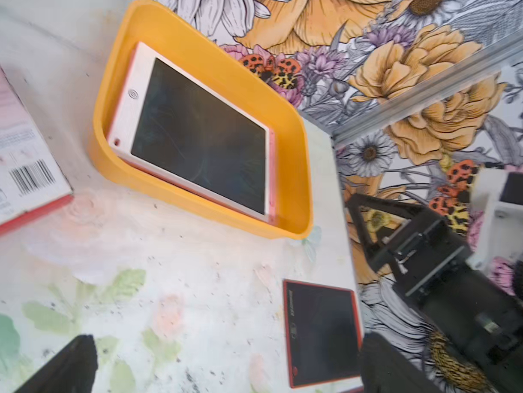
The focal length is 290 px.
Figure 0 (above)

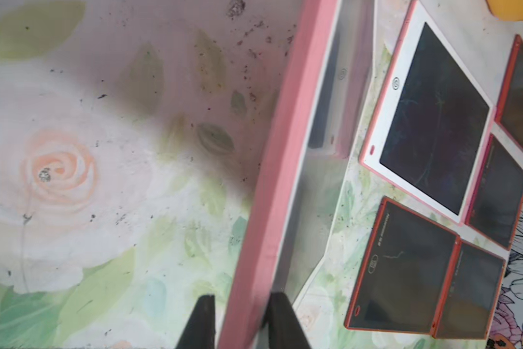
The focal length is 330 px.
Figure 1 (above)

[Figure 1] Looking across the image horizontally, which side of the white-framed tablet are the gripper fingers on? left
